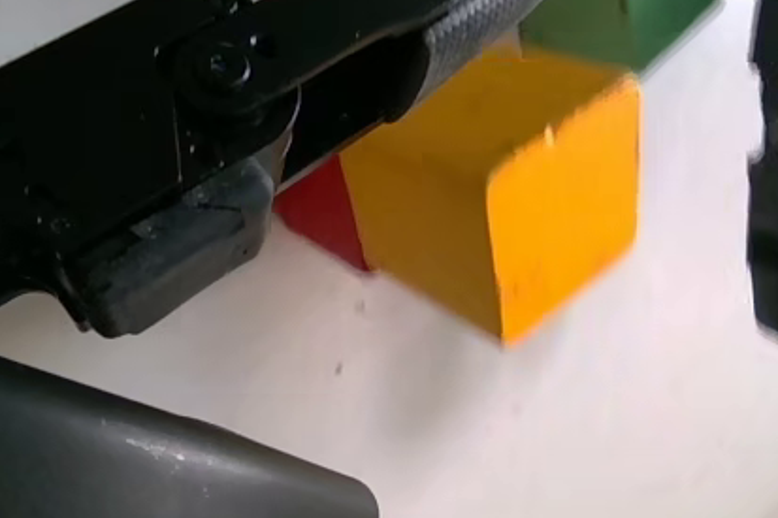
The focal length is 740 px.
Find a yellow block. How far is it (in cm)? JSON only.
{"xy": [496, 198], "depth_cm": 13.6}
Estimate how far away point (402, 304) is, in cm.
27.6
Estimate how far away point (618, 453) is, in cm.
44.0
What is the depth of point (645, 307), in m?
0.387
